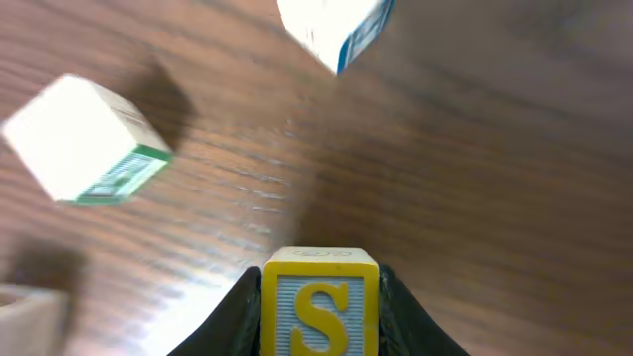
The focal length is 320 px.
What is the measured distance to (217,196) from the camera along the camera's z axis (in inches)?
5.08

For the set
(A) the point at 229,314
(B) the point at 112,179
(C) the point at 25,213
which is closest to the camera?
(A) the point at 229,314

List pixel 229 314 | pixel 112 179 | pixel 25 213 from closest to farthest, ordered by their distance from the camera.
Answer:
1. pixel 229 314
2. pixel 112 179
3. pixel 25 213

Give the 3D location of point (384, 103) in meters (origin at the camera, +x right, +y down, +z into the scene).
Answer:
(0.029, -0.030, 0.131)

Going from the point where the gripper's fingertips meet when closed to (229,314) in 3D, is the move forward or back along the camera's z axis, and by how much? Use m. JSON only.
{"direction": "back", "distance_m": 0.029}

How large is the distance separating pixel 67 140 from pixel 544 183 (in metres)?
0.173

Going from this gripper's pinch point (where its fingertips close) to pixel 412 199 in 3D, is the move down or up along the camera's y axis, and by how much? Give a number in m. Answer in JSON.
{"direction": "up", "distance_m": 0.026}

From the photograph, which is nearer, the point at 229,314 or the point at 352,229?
the point at 229,314

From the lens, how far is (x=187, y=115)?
132 mm

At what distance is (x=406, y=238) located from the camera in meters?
0.127

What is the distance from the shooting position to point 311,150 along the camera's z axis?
0.130 meters

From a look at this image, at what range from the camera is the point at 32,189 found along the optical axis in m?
0.130

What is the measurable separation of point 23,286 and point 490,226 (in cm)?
18.7

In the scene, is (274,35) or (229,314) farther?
(274,35)

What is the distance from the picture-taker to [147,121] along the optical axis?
0.432ft

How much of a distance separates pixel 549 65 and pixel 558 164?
1.62 inches

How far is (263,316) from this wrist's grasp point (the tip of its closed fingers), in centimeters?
1.9

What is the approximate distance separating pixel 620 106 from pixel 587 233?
0.177 feet

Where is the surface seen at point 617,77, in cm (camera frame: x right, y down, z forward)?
(12.5, -4.1, 13.0)

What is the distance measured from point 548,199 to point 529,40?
6.6 centimetres

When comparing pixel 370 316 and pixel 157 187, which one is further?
pixel 157 187

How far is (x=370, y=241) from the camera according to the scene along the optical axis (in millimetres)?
127

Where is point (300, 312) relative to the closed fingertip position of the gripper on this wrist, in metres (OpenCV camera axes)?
(-0.003, -0.001, -0.014)

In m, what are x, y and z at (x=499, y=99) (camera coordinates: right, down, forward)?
(0.076, -0.032, 0.130)

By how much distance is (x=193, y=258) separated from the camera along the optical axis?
0.127m

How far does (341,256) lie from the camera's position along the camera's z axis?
9.2 centimetres

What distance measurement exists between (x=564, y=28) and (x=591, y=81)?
0.082 ft
